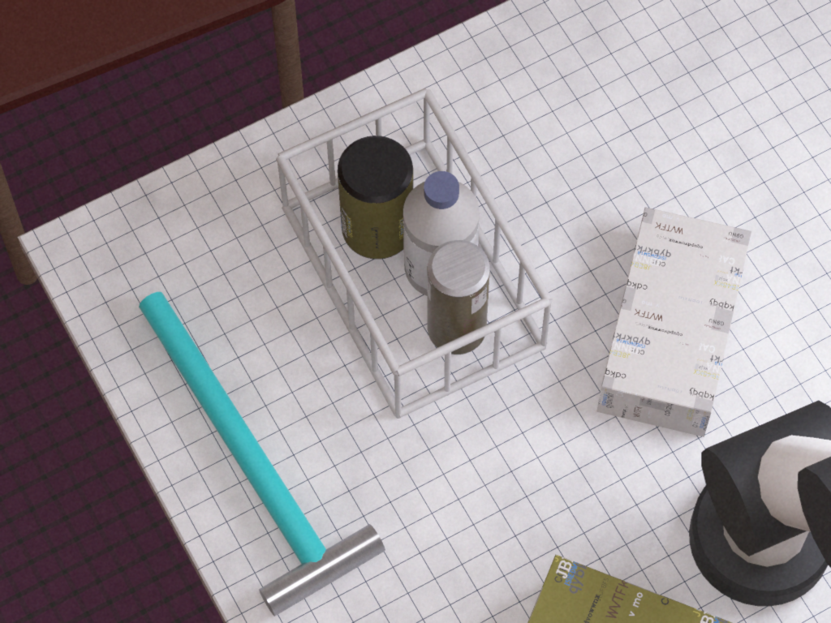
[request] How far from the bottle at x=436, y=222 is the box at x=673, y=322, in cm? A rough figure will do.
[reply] 23 cm
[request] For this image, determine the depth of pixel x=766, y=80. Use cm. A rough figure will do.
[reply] 227 cm
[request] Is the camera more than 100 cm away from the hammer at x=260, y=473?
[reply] yes
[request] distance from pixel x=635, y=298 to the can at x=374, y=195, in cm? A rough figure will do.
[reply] 25 cm
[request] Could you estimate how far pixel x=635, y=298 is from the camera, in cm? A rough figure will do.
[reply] 211 cm
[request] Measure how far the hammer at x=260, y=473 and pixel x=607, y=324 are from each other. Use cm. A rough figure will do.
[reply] 34 cm
